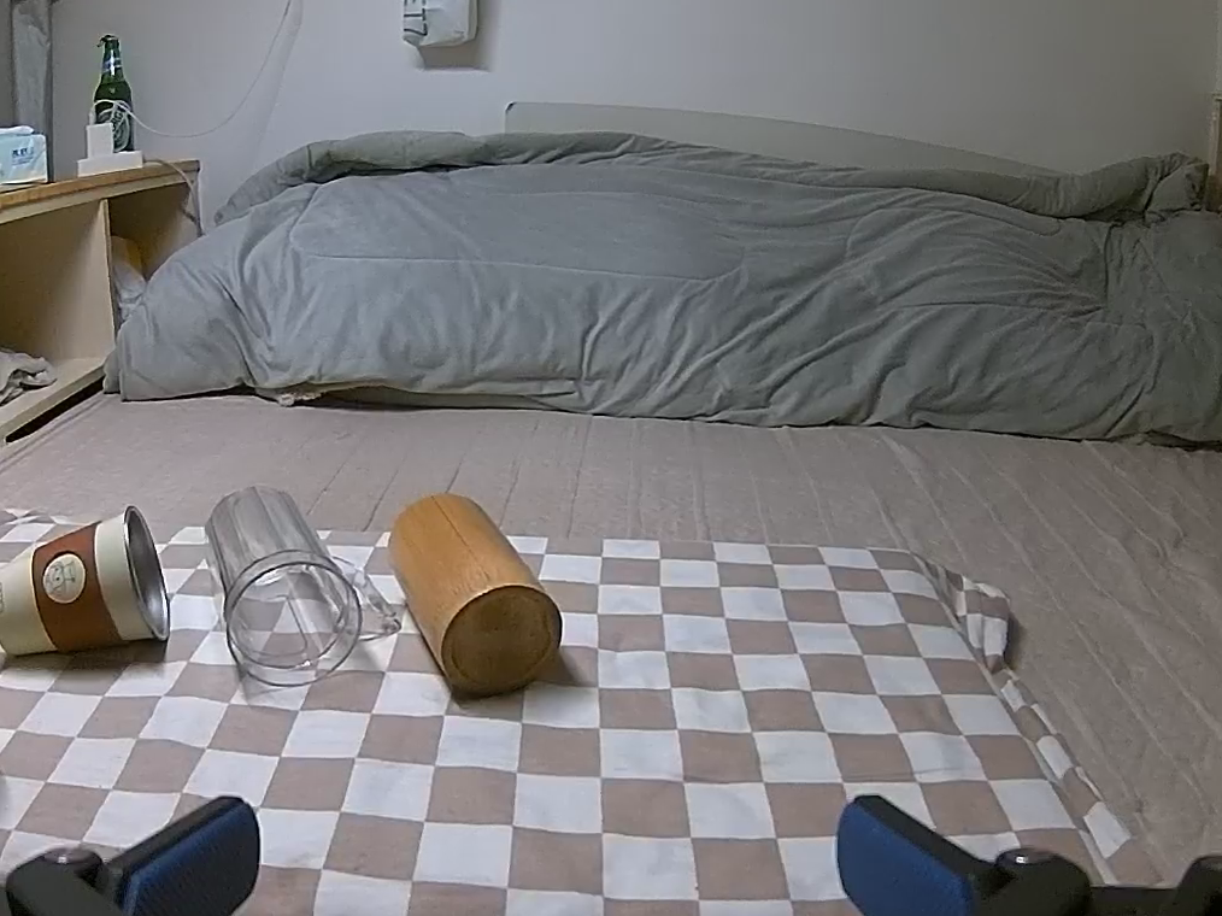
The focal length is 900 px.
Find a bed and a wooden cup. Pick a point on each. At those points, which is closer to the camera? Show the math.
Bed: at (1198, 588), depth ≈ 76.2 cm
Wooden cup: at (477, 608), depth ≈ 46.4 cm
Comparison: 46.4 < 76.2
Closer: wooden cup
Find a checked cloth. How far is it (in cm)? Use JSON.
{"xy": [598, 732], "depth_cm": 46.0}
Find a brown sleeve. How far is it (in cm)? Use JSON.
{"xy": [86, 598], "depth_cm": 47.6}
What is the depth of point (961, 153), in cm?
136.7
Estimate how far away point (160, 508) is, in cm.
86.4
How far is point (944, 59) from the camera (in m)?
1.30
